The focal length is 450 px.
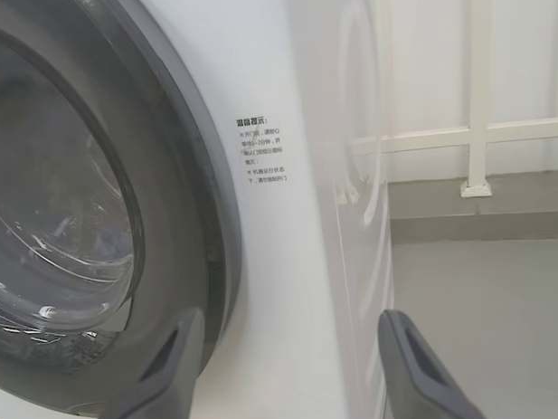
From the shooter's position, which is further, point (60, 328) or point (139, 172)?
point (60, 328)

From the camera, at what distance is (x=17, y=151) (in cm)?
40.0

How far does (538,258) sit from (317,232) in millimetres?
893

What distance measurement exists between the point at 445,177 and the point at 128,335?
1143 millimetres

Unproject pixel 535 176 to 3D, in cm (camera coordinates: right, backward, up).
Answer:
(72.8, -128.9, 9.2)

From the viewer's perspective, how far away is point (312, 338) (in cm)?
38.5

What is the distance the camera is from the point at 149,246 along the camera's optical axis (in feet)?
1.201

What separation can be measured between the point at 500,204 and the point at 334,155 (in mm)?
930

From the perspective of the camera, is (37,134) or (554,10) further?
(554,10)

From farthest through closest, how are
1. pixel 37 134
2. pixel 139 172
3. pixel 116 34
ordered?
pixel 37 134 > pixel 139 172 > pixel 116 34

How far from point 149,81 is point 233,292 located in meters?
0.168

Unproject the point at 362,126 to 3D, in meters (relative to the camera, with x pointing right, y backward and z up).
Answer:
(0.096, -0.546, 0.096)

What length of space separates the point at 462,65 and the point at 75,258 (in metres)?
1.116

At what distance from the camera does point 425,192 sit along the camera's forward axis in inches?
51.37

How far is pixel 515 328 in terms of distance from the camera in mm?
813

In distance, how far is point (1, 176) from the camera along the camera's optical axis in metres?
0.423

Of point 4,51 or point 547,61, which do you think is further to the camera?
point 547,61

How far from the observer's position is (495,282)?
96.4 centimetres

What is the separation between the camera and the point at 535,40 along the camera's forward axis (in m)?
1.159

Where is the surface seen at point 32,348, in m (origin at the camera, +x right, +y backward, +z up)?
(-0.280, -0.476, -0.155)

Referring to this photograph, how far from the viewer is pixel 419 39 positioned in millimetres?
1233

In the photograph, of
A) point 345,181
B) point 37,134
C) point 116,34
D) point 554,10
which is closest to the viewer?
point 116,34

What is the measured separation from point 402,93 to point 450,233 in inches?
16.14
